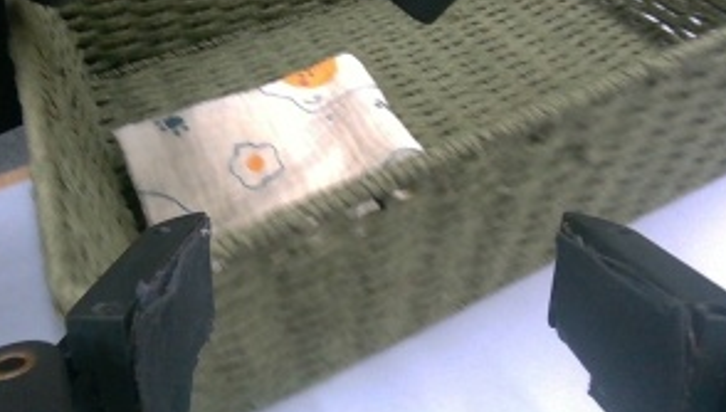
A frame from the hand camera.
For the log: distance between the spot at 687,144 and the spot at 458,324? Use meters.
roughly 0.126 meters
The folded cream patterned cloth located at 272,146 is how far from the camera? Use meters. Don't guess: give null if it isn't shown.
roughly 0.285 meters
